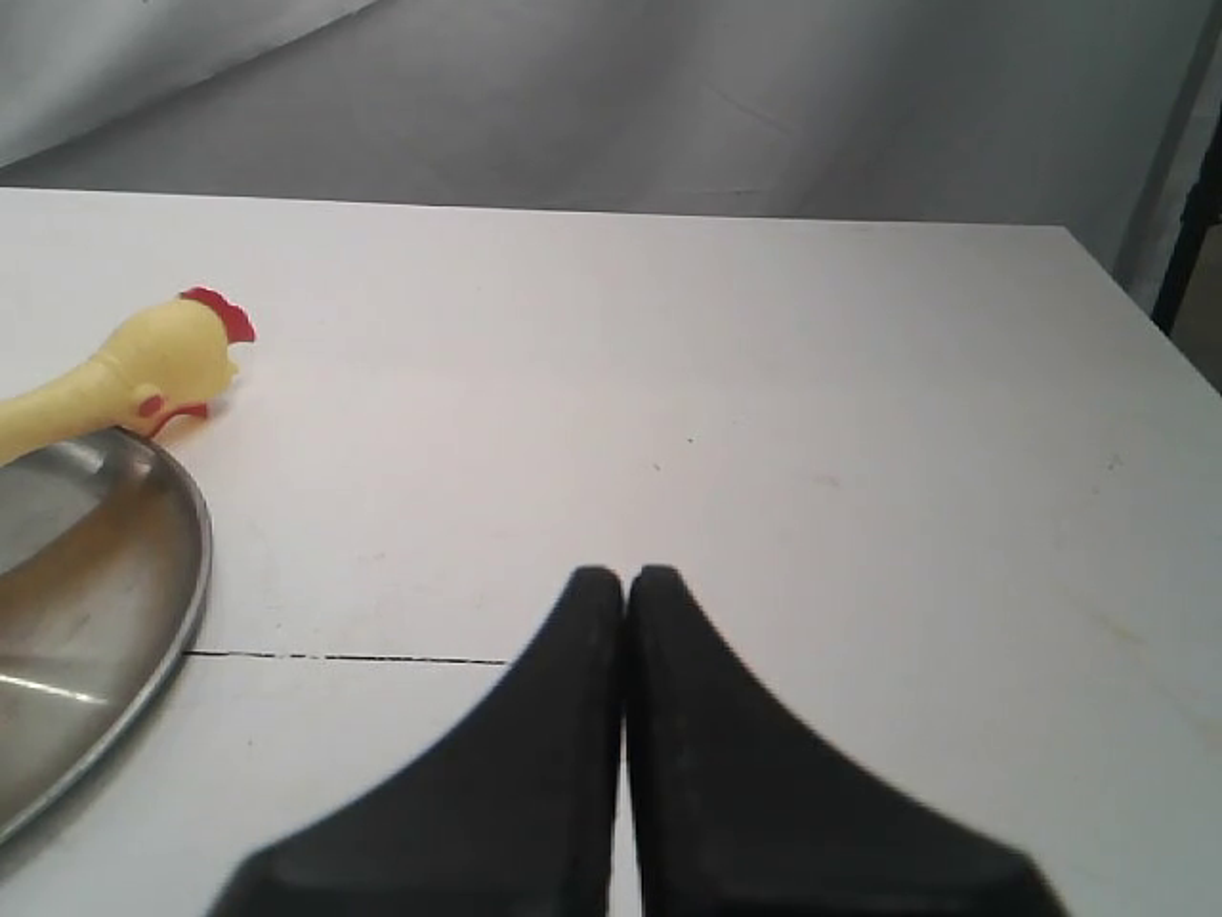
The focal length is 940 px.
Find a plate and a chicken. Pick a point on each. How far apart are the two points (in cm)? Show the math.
Plate: at (104, 516), depth ≈ 39.0 cm
Chicken: at (163, 363), depth ≈ 41.8 cm
Offset across the image ≈ 6.5 cm
Depth offset = 41.8 - 39.0 = 2.8 cm
Straight-line distance = sqrt(offset across the image^2 + depth offset^2) = sqrt(6.5^2 + 2.8^2) = 7.1 cm
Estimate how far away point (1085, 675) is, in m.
0.343
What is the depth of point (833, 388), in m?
0.496
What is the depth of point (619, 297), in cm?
57.5
